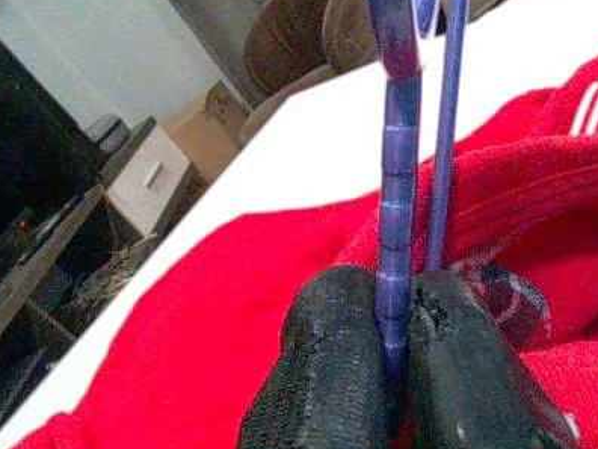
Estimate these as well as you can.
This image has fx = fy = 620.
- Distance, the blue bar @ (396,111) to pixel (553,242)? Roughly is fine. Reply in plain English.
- 13 cm or so.
